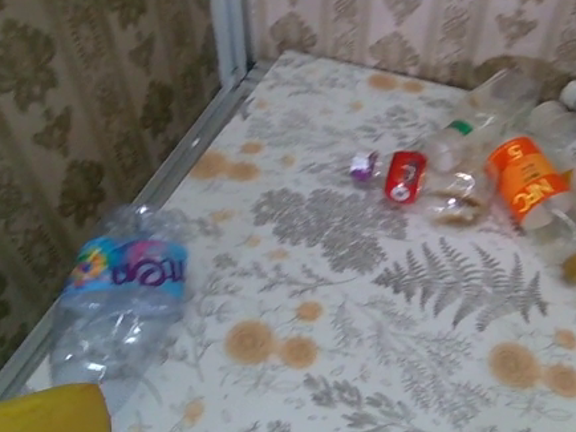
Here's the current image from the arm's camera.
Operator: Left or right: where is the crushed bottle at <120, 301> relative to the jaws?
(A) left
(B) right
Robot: (A) left
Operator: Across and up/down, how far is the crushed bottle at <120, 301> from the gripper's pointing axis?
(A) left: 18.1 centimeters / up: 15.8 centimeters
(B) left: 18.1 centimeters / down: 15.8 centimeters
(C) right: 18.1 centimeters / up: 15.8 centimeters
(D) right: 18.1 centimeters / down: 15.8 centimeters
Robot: (B) left: 18.1 centimeters / down: 15.8 centimeters
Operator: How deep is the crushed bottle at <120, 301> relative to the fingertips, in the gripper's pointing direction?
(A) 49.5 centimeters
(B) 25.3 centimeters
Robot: (B) 25.3 centimeters
